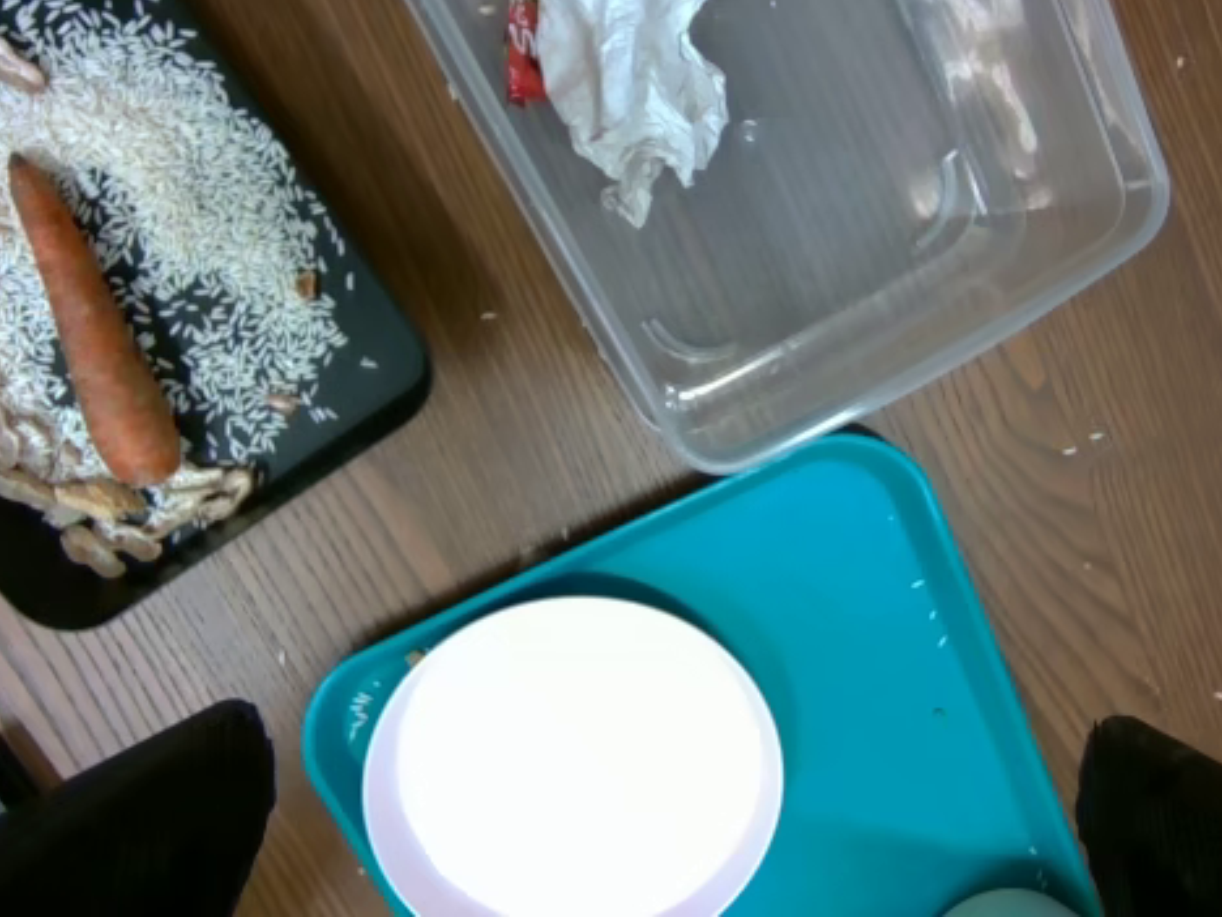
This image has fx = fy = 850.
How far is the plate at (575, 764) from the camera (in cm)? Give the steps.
True size ≈ 18.5 cm
Edge pixels: (369, 756), (782, 756)
Apparent size = 782 − 369 = 413 px
Distance = focal length × true size ÷ apparent size = 850 × 18.5 ÷ 413 = 38.1 cm
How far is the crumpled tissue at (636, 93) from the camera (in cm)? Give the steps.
True size ≈ 6.2 cm
Edge pixels: (554, 108), (721, 78)
Apparent size = √((721 − 554)² + (108 − 78)²) = 170 px
Distance = focal length × true size ÷ apparent size = 850 × 6.2 ÷ 170 = 31.0 cm
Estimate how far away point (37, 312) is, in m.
0.328
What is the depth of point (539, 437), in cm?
36.8
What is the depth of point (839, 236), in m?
0.366
